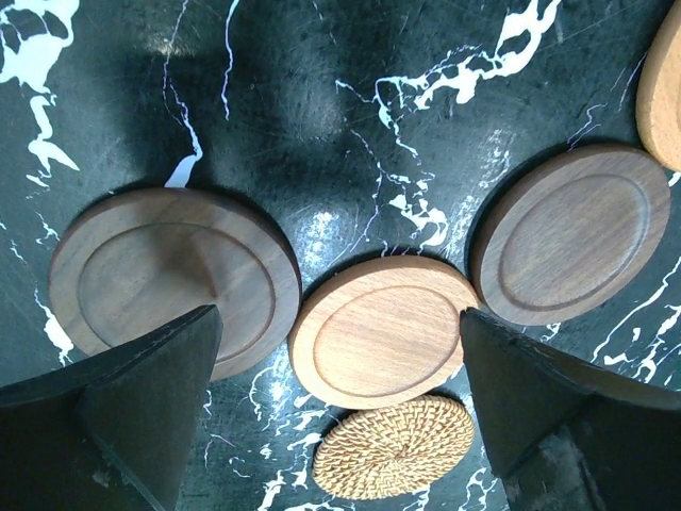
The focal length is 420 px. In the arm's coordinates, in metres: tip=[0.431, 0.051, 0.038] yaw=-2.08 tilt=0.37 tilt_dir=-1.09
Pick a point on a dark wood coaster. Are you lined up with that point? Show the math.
Dark wood coaster: pixel (147, 256)
Going straight down, the gripper lands at: (326, 280)
Error right in the image ≈ -0.063 m
Error up in the image ≈ 0.020 m
Image right, in the arm's axes = (cos(yaw), sin(yaw)) = (cos(-2.08), sin(-2.08)) = (-0.487, -0.873)
Image up, in the arm's axes = (-sin(yaw), cos(yaw)) = (0.873, -0.487)
Move = error right * image right + error up * image up = -0.063 * (-0.487, -0.873) + 0.020 * (0.873, -0.487) = (0.048, 0.045) m
Goal = tip + move = (0.431, 0.051) + (0.048, 0.045) = (0.479, 0.096) m
Length of the move = sqrt(0.048^2 + 0.045^2) = 0.066 m
Lined up (within 0.02 m)? 0.066 >= 0.02, so no
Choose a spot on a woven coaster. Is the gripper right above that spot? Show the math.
Woven coaster: pixel (391, 451)
Going straight down, the gripper lands at: (326, 280)
Error right in the image ≈ 0.038 m
Error up in the image ≈ -0.127 m
Image right, in the arm's axes = (cos(yaw), sin(yaw)) = (cos(-2.08), sin(-2.08)) = (-0.487, -0.873)
Image up, in the arm's axes = (-sin(yaw), cos(yaw)) = (0.873, -0.487)
Move = error right * image right + error up * image up = 0.038 * (-0.487, -0.873) + (-0.127) * (0.873, -0.487) = (-0.129, 0.029) m
Goal = tip + move = (0.431, 0.051) + (-0.129, 0.029) = (0.302, 0.080) m
Length of the move = sqrt((-0.129)^2 + 0.029^2) = 0.132 m
Lined up (within 0.02 m)? 0.132 >= 0.02, so no
